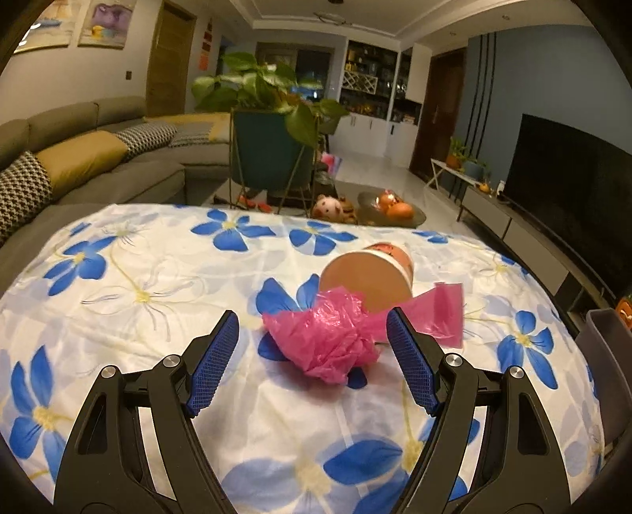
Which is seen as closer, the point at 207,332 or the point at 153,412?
the point at 153,412

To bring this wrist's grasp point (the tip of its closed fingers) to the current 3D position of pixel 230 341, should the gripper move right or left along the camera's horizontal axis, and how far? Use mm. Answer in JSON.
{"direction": "left", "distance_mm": 39}

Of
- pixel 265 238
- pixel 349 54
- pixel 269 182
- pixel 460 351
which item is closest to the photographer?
pixel 460 351

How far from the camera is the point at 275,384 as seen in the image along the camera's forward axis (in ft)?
0.42

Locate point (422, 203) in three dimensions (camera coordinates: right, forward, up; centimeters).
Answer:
(113.4, 232.7, 52.1)

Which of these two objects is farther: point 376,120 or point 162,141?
point 376,120

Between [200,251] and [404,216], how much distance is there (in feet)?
1.90

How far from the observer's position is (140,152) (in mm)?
1247

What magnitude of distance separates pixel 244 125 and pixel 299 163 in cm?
12.6

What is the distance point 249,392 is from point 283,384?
0.02 meters

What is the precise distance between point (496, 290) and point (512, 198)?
81.83 inches

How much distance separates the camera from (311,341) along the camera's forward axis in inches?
4.86

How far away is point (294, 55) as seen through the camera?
3507 millimetres

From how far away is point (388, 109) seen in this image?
390.8cm

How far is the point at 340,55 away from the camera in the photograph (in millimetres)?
3462

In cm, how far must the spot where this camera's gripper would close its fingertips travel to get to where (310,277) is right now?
9.9

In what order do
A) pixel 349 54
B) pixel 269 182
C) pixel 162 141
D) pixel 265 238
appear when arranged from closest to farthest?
pixel 265 238
pixel 269 182
pixel 162 141
pixel 349 54

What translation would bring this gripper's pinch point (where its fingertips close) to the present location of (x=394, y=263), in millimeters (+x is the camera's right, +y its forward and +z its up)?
(51, 17, 28)

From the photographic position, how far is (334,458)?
9.6 cm

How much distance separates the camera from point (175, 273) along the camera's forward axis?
0.627 feet

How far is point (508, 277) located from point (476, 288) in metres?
0.07

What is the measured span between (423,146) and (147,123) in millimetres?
3900

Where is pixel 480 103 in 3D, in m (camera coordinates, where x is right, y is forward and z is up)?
(1.984, 1.935, 1.775)

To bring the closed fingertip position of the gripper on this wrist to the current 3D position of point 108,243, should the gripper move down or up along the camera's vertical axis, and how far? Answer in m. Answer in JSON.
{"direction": "up", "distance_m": 0.045}

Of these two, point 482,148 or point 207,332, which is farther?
point 482,148

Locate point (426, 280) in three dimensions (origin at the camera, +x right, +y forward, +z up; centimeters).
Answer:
(12.3, 24.3, -3.0)

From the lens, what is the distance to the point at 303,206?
63.2 cm
